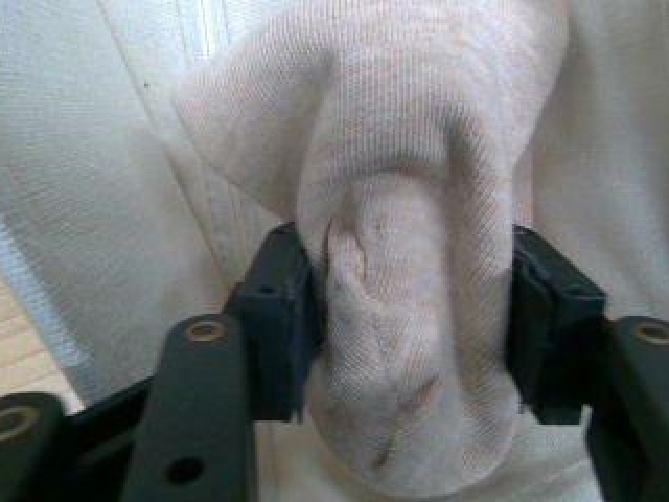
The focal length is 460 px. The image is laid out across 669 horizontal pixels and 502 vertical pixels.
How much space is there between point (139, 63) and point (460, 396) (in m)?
0.129

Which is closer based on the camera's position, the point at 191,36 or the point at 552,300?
the point at 552,300

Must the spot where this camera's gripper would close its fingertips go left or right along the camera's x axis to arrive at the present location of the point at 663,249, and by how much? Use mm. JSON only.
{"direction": "right", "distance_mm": 54}

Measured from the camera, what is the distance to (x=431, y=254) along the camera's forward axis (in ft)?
0.297

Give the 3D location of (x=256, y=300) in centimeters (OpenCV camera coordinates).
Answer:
(-1.3, 0.8, 7.7)

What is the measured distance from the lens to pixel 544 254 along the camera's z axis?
88 mm

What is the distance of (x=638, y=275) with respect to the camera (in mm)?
100

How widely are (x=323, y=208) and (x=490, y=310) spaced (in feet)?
0.129

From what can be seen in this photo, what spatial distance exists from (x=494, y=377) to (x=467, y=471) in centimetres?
2.3

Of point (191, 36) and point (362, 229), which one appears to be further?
point (191, 36)

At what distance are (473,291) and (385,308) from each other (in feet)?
0.058

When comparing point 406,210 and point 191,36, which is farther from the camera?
point 191,36

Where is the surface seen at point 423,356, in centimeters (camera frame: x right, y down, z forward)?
(1.8, 2.1, 9.0)

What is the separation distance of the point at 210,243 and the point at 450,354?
0.304 ft

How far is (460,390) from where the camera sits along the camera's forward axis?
0.094 m

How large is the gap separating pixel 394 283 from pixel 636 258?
57mm

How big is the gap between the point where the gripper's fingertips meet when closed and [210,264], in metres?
0.067

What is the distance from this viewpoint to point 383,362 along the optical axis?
8.9 centimetres

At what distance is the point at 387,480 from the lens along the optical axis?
0.318 feet

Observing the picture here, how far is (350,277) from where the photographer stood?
9.0cm

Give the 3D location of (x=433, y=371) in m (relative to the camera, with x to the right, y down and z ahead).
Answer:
(0.020, 0.024, 0.091)

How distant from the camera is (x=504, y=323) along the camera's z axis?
90mm

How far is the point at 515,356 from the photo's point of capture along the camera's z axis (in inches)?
3.48

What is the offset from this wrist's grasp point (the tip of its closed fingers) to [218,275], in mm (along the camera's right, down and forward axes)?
(-54, 6, 46)

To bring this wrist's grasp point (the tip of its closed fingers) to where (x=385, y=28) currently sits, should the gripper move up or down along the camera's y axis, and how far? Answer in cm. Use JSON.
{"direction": "up", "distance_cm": 4.4}
